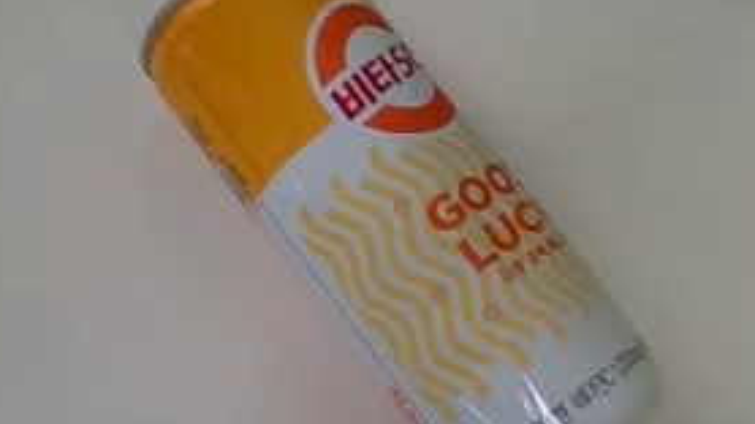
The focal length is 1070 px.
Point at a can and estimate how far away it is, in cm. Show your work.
Location: (487, 327)
Edge pixels: (313, 278), (487, 147)
Span in pixels = sqrt((487 - 313)^2 + (278 - 147)^2) = 218 px
Real span ≈ 4.7 cm
Distance = focal length * real span / span in pixels = 1070 * 4.7 / 218 = 23.1 cm
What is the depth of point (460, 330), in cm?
21.6
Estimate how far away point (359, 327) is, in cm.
22.7
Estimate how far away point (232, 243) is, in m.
0.267
